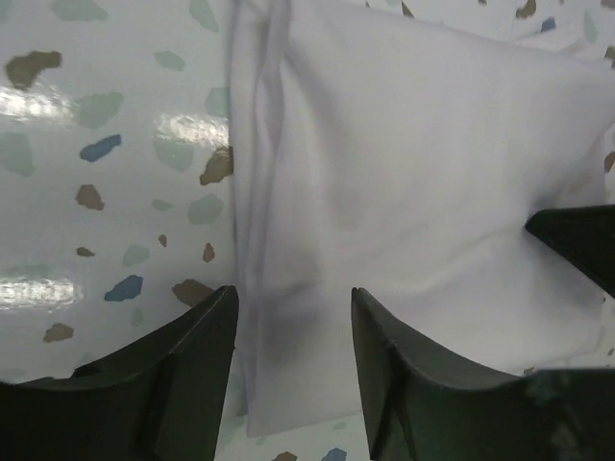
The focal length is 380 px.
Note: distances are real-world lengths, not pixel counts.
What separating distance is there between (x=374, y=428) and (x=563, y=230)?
17.8 cm

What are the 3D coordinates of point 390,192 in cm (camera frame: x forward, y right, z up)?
(18.0, 3.7, 2.0)

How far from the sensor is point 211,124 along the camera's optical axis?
16.0cm

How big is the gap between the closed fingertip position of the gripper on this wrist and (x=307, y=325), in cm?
3.3

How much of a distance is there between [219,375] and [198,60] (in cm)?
12.3

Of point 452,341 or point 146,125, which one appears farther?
point 452,341

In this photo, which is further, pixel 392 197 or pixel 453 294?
pixel 453 294

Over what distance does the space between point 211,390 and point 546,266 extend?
217mm

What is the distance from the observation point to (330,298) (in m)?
0.178

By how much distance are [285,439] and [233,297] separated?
0.347ft

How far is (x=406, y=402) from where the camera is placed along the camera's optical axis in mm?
65

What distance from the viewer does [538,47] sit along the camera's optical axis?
0.745 feet

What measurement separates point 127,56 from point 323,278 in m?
0.122

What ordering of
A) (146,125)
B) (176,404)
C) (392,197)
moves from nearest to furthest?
(176,404)
(146,125)
(392,197)

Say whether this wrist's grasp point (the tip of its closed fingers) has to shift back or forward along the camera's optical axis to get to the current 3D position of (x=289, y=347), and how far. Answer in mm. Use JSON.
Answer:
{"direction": "forward", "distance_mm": 24}

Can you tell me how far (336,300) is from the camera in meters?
0.180

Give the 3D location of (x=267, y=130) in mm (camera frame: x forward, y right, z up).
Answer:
(168, -21, 46)

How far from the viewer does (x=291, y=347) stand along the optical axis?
17.2cm

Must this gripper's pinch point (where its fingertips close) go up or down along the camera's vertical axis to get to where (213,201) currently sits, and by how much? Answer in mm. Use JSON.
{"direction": "up", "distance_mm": 39}

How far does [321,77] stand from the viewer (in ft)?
0.543

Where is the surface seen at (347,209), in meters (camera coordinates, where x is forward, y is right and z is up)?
(0.175, 0.016, 0.011)

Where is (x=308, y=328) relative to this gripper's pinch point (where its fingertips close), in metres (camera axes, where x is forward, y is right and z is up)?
(0.026, 0.006, -0.020)

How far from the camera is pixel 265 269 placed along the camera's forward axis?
169 mm

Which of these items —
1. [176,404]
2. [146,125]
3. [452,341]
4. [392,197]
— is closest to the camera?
[176,404]

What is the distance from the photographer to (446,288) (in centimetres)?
20.4

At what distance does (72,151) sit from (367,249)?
13.1cm
